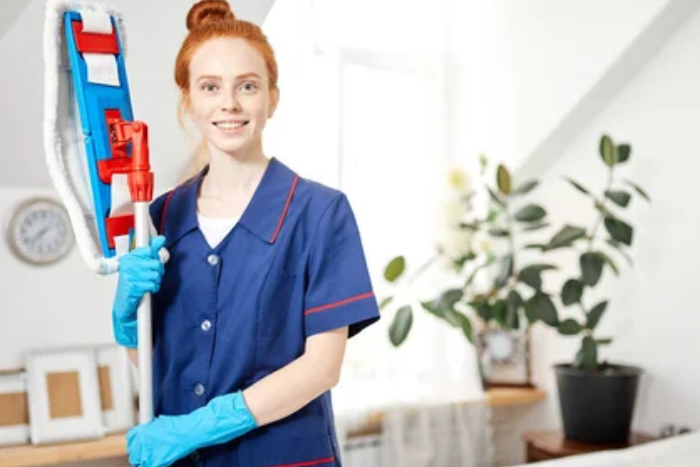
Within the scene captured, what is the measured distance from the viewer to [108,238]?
1.18 meters

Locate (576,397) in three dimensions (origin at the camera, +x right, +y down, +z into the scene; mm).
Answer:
(754, 546, 2835)

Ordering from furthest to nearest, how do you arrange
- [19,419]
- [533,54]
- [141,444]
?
[533,54]
[19,419]
[141,444]

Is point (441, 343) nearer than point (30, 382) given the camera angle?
No

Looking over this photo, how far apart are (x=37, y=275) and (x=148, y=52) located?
2.77ft

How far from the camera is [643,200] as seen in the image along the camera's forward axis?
10.0 feet

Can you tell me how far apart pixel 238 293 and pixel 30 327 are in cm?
181

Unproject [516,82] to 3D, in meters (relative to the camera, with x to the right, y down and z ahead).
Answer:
(0.67, -0.61, 3.47)

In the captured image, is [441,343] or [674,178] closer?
[674,178]

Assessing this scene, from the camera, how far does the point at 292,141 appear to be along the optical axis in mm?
3136

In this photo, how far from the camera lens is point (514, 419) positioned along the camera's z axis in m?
3.63

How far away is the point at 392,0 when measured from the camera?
3.57 meters

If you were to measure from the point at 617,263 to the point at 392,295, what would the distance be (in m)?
0.86

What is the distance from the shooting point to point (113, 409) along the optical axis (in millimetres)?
2726

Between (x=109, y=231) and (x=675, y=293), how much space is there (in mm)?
2286

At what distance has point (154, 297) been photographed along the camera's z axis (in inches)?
48.2

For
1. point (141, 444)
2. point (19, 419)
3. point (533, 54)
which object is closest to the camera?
point (141, 444)

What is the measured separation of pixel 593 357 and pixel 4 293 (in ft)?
6.25

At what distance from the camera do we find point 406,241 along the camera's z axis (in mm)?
3563

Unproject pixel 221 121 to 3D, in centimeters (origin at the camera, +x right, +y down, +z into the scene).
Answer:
(-18, -16, 119)

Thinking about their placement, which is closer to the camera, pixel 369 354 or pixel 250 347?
pixel 250 347

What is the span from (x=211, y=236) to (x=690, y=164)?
2.15 meters

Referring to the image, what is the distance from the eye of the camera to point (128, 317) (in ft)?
3.92
